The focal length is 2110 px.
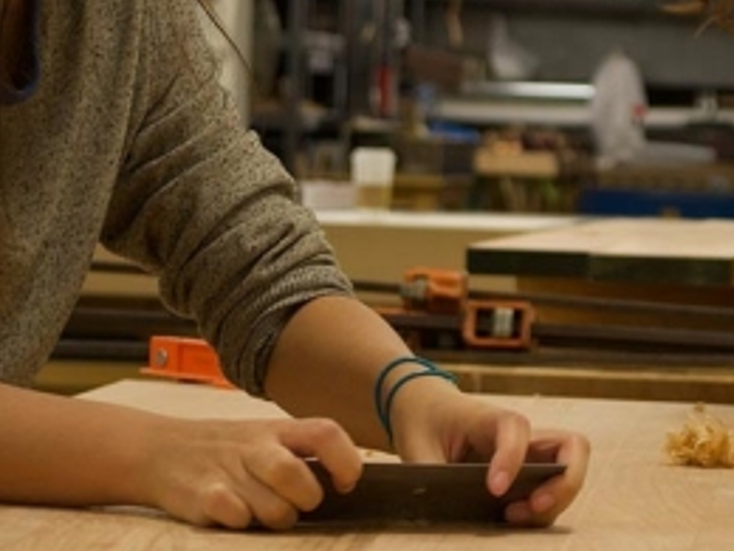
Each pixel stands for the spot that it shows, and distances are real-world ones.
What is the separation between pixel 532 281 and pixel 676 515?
8.51 ft

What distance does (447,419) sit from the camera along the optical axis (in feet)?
5.27

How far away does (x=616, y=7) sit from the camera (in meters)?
15.1

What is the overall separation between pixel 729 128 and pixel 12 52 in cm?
1032

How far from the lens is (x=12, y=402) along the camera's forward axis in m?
1.50

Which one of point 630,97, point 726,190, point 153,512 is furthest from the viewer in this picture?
point 630,97

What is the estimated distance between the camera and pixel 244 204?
185 centimetres

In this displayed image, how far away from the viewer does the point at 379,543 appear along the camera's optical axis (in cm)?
137

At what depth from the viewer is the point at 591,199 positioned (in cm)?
897

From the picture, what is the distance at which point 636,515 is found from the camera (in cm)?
148

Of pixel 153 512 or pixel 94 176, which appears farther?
pixel 94 176

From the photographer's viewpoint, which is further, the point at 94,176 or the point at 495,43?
the point at 495,43

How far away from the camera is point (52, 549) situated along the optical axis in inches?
51.9

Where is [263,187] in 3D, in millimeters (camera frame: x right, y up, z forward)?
(-90, 77, 1873)

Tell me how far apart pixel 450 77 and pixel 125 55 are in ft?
39.2

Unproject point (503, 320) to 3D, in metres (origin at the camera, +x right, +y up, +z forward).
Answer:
(0.22, -0.07, 3.41)

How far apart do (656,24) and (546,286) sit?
11.3 metres

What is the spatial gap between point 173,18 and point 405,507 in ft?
1.88

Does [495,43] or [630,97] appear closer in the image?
[630,97]

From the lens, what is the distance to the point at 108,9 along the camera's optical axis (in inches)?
68.7

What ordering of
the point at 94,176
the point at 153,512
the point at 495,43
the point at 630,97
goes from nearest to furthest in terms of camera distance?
the point at 153,512 → the point at 94,176 → the point at 630,97 → the point at 495,43

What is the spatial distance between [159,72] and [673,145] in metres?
10.9

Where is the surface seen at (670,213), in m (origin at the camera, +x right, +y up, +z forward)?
(1.22, 0.25, 8.46)
